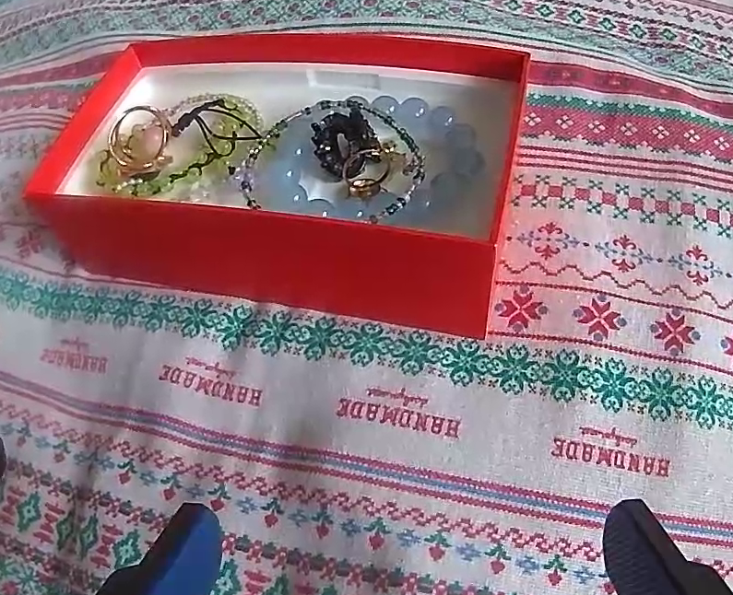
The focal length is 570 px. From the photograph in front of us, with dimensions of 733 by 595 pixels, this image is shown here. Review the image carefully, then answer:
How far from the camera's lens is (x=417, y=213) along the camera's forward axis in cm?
19.1

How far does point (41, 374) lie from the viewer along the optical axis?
22.4 centimetres

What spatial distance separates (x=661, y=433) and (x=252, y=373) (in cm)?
15.3

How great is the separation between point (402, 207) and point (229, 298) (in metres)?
0.084

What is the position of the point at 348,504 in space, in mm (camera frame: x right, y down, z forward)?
(-7, 70, 184)

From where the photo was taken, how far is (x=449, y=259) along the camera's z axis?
0.173m

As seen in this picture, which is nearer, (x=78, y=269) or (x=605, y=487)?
(x=605, y=487)

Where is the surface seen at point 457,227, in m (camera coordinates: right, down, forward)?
(0.030, -0.023, 0.185)

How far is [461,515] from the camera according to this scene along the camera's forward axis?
0.176 m

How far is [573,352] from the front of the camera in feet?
0.642

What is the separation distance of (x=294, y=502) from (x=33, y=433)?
12.4 cm

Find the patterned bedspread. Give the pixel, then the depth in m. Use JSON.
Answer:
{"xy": [688, 355], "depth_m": 0.187}

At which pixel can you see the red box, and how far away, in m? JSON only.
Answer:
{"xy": [274, 254], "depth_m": 0.199}

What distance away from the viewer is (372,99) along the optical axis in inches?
8.72

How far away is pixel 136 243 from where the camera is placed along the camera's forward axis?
21.7 centimetres

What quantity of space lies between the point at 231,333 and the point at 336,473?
0.234ft

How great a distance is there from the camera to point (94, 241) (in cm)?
22.5
